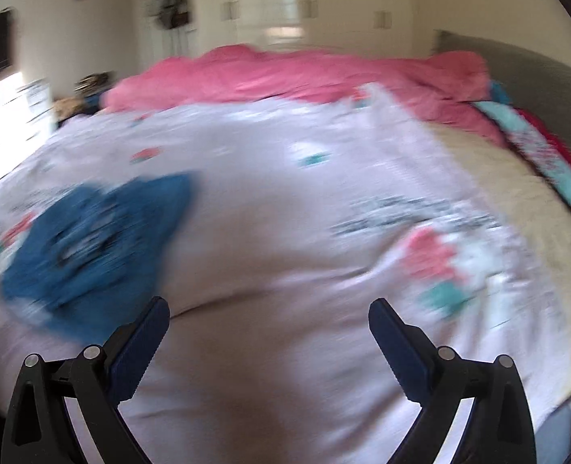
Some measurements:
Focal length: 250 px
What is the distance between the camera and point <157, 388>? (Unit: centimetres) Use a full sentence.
The depth of point <157, 388> is 11.4 cm.

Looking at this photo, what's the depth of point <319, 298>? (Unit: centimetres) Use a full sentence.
From the lens, point <319, 298> is about 16.9 cm away.

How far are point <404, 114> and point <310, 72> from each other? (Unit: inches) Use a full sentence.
A straight line from point <404, 114> to point <310, 72> would be 16.0 in long.

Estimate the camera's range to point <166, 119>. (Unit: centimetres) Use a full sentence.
Point <166, 119> has a depth from the camera of 49.9 cm.

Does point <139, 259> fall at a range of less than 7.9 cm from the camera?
Nope

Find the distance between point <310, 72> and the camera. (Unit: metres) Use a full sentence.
The distance between the lens and point <310, 72> is 0.648 m.

